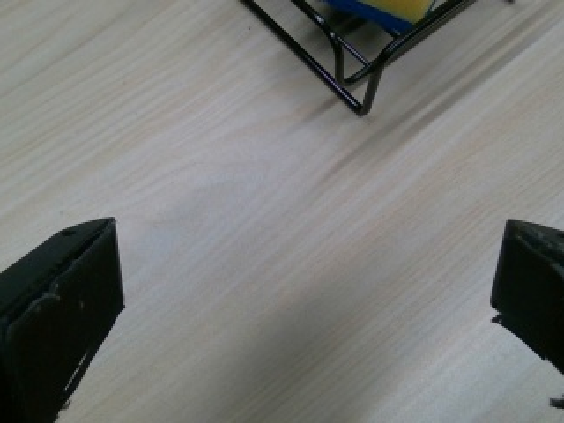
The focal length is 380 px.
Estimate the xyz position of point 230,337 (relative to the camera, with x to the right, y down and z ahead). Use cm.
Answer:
(-2.0, 4.9, 14.8)

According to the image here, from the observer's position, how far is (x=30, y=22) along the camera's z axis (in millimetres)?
205

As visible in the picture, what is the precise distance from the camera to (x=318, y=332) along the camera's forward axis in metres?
0.148

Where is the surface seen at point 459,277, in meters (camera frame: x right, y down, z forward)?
(0.070, 0.026, 0.154)

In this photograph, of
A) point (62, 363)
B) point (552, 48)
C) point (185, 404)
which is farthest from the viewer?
point (552, 48)

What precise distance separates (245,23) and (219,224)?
0.111 metres

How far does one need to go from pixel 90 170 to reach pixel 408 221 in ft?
0.472

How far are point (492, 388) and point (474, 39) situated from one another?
6.31 inches

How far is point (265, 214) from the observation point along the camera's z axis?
164mm

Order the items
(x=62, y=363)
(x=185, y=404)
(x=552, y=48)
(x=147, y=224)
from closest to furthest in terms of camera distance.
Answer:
(x=62, y=363), (x=185, y=404), (x=147, y=224), (x=552, y=48)

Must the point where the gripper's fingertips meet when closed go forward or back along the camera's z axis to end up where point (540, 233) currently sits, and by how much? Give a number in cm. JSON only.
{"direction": "back", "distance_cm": 3.2}

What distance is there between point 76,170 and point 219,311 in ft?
0.310

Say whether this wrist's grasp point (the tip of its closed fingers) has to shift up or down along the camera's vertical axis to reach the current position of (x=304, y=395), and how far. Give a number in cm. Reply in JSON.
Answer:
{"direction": "down", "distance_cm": 6.1}

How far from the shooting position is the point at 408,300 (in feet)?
0.496

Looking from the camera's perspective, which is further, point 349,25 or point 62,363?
point 349,25

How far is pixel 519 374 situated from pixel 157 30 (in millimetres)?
226

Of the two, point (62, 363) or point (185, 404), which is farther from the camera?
point (185, 404)

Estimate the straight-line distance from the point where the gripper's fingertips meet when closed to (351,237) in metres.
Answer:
0.052

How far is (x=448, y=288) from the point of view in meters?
0.153

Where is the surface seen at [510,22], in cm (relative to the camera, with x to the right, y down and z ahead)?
(11.5, -9.6, 19.5)

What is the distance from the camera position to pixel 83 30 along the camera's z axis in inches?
7.94

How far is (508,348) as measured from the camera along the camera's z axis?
0.145 m

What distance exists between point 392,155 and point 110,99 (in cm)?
13.9

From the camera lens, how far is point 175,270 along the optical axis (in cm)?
15.7

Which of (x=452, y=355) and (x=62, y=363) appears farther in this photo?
(x=452, y=355)

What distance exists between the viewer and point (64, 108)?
0.185m

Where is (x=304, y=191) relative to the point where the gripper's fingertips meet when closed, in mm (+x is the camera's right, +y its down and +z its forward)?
(3, -15, 55)
